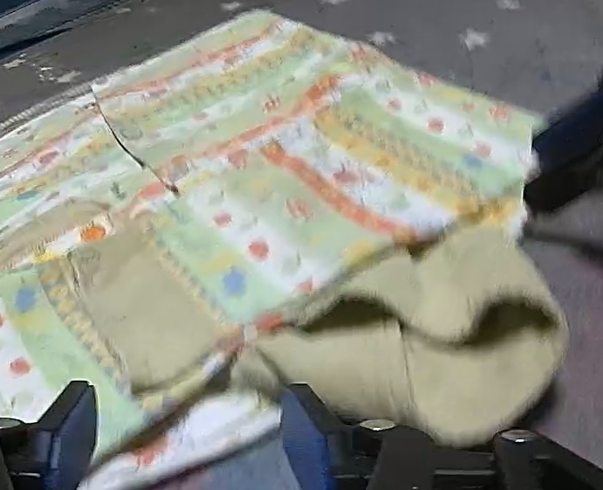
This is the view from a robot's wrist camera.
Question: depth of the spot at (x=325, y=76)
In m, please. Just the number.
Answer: 0.409

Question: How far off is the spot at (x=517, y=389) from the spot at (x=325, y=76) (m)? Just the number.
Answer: 0.270

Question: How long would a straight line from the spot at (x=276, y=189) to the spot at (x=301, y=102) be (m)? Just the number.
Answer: 0.124

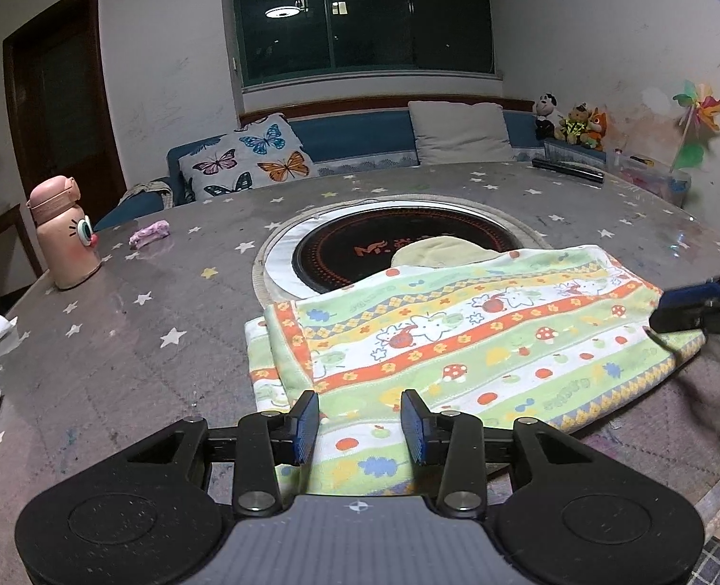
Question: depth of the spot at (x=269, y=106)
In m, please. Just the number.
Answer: 2.227

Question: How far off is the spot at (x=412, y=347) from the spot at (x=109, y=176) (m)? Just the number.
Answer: 2.442

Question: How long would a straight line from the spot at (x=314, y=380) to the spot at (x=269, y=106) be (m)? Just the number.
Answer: 2.545

